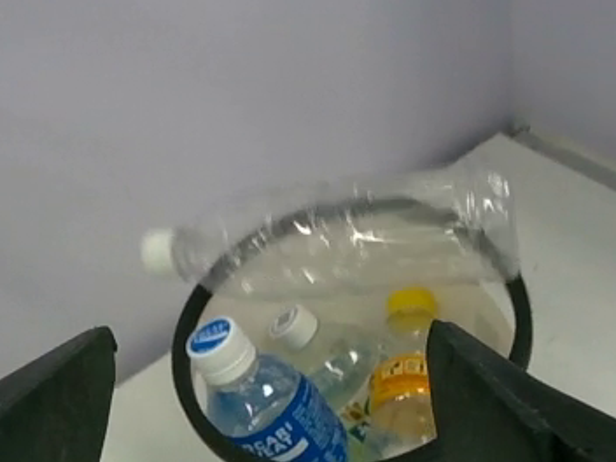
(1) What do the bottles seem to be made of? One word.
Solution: Plastic
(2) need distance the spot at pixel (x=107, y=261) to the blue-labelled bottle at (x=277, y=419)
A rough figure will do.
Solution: 346 millimeters
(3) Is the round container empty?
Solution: No, it isn't empty
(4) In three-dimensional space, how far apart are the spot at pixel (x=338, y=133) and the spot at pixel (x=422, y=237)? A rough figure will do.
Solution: 339 millimeters
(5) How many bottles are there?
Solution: Four bottles
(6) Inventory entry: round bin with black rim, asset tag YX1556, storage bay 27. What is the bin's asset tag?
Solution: The bin's asset tag is YX1556.
